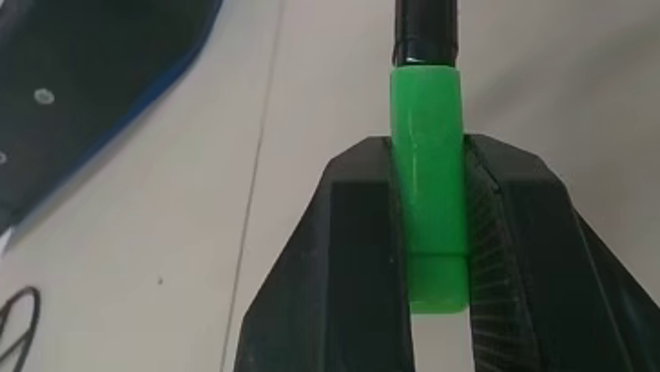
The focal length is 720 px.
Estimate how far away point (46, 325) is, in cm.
45.3
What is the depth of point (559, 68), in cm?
20.9
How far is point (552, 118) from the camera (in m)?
0.201
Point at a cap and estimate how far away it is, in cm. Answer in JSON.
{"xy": [425, 180], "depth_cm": 9.0}
